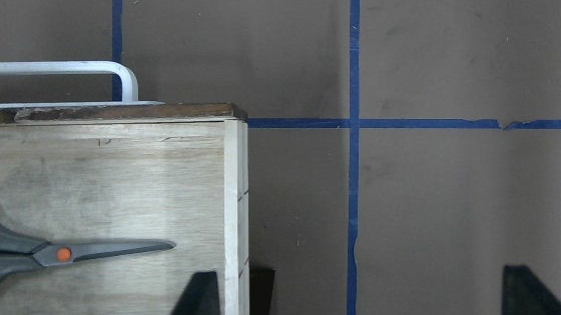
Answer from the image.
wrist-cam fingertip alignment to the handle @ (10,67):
Left: 23.5 cm and up: 7.0 cm
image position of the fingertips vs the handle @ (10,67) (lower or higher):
Lower
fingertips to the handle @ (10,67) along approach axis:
17.3 cm
